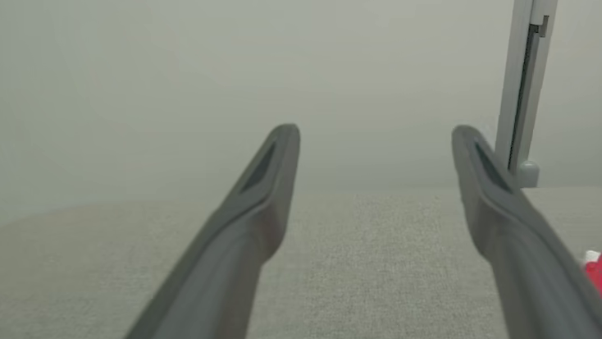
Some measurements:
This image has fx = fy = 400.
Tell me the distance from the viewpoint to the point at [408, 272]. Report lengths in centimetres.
Around 31.4 centimetres.
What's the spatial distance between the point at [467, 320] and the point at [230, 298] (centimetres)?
Around 24.5 centimetres.
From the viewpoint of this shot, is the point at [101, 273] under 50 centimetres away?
Yes.
